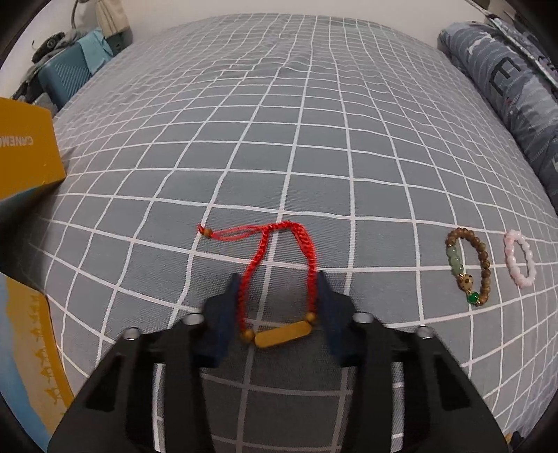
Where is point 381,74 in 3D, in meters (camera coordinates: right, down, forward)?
(0.214, -0.316, 0.316)

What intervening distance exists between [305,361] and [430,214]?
14.3 cm

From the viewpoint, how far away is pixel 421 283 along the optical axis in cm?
11.3

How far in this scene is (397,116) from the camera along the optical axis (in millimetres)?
226

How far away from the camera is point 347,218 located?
0.459 feet

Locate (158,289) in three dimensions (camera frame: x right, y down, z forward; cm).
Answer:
(-7.3, 3.7, 11.3)

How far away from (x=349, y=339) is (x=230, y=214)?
0.107 metres

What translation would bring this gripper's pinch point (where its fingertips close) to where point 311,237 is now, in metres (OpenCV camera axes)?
(0.021, -0.030, 0.002)

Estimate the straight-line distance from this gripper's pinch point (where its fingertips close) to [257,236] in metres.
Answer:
0.033

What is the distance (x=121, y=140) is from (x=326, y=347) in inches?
11.83

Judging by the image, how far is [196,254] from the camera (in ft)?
0.414

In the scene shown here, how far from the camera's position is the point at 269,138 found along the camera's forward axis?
18.6cm

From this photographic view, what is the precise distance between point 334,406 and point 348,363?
0.156ft

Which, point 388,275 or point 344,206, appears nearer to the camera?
point 388,275

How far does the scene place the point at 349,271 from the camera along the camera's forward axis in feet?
0.394

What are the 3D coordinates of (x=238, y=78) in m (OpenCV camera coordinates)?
(-0.062, -0.237, 0.275)

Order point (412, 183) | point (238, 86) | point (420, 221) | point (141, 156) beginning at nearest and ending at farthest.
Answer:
point (420, 221) < point (412, 183) < point (141, 156) < point (238, 86)

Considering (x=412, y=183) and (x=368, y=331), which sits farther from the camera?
(x=412, y=183)

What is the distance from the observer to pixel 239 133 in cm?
19.2

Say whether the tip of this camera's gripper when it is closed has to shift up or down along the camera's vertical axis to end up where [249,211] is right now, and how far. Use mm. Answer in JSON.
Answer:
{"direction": "up", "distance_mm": 46}

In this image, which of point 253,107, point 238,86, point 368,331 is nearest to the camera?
point 368,331

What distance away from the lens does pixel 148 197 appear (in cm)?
15.1

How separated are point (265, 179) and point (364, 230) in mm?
80

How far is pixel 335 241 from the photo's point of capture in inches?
5.15

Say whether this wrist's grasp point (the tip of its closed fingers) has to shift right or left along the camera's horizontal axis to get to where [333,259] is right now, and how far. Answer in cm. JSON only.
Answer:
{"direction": "right", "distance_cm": 3.4}

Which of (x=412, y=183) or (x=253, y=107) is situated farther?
(x=253, y=107)

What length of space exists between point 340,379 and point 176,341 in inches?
3.24
